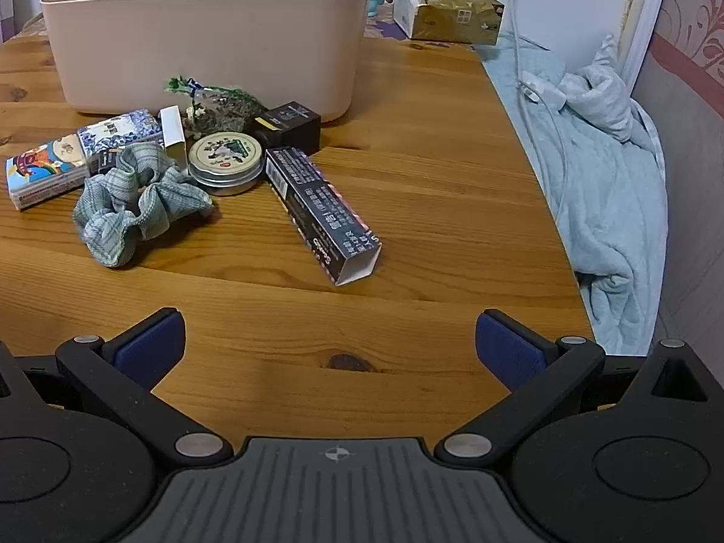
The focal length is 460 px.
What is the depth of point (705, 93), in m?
0.508
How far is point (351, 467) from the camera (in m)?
0.053
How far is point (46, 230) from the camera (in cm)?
26.8
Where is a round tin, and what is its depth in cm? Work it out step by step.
Pixel: (226, 160)
Edge pixels: (187, 165), (263, 161)
Size in the image = √((263 - 187)² + (165 - 161)²) = 76 px
True size ≈ 5.3 cm
Depth = focal length · true size / size in the image = 460 · 5.3 / 76 = 32.1 cm
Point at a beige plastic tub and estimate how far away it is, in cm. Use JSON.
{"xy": [274, 24], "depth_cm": 31.1}
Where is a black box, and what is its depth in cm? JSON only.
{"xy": [341, 242], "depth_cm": 25.2}
